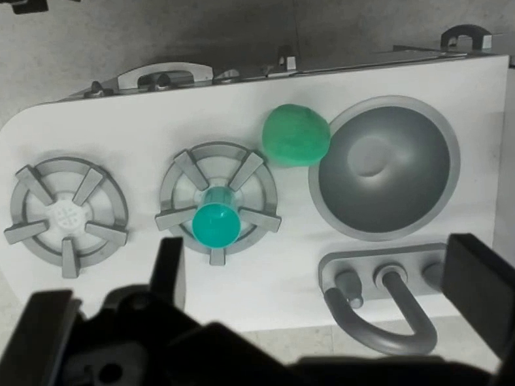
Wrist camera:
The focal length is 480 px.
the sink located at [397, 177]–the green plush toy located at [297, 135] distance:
0.141 metres.
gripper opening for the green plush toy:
0.072 metres.
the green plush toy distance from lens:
0.492 metres.
